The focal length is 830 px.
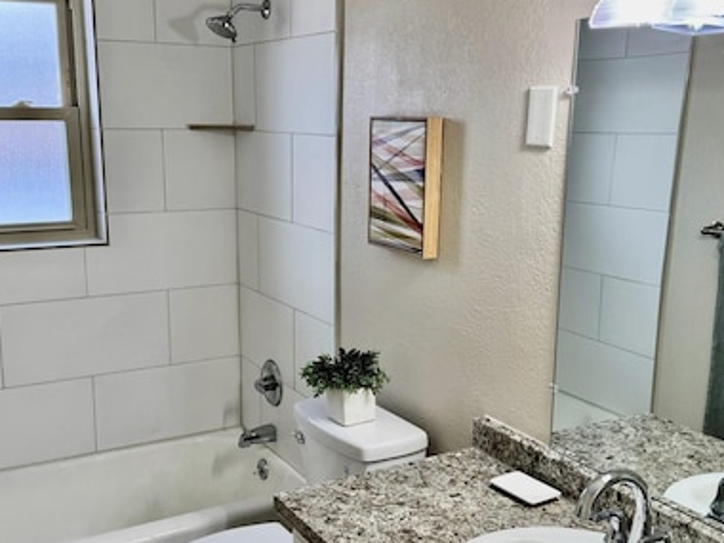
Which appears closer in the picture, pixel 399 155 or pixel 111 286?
pixel 399 155

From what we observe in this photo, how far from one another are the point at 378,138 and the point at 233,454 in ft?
5.35

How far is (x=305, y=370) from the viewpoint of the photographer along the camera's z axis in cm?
218

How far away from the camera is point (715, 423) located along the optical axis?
4.77ft

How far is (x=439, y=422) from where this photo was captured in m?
2.16

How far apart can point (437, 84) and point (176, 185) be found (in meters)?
1.40

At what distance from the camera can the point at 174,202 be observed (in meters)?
3.13

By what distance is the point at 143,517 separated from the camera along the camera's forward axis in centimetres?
316

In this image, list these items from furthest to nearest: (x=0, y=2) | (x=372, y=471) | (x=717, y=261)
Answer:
(x=0, y=2) > (x=372, y=471) > (x=717, y=261)

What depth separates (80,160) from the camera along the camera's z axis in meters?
3.01

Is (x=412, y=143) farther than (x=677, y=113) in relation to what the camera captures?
Yes

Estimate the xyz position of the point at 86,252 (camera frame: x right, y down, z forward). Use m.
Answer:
(-1.01, -0.07, 3.00)

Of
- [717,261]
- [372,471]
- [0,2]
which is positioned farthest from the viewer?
[0,2]

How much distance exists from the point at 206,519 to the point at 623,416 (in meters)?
1.48

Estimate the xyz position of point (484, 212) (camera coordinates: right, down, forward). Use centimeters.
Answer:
(28, -14, 193)

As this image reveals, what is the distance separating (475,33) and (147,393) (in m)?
1.99

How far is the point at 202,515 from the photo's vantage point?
2.61 meters

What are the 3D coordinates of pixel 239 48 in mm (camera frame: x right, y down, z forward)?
(-456, -824, 3071)

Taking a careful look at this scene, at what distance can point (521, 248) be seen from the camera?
1.83 meters

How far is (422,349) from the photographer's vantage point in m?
2.20

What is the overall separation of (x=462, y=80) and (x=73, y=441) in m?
2.06

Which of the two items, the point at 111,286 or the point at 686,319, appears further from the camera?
the point at 111,286

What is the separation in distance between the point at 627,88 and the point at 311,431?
1.17 metres
